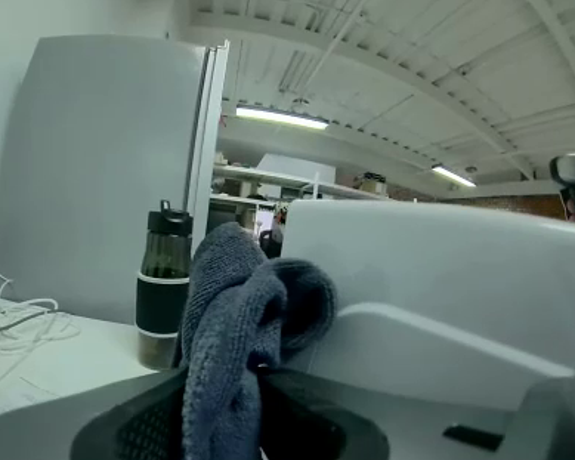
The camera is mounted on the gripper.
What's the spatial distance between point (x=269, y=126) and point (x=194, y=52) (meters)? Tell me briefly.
Straight-line distance, point (x=269, y=126) to point (x=194, y=52): 3.338 m.
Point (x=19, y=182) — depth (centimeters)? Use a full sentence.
The distance between the lens and point (x=19, y=182) is 29.0 cm.
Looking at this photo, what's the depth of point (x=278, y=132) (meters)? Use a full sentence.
The range from the camera to point (x=278, y=132) is 3.644 m.
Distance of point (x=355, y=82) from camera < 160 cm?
No
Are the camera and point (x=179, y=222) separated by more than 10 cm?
Yes
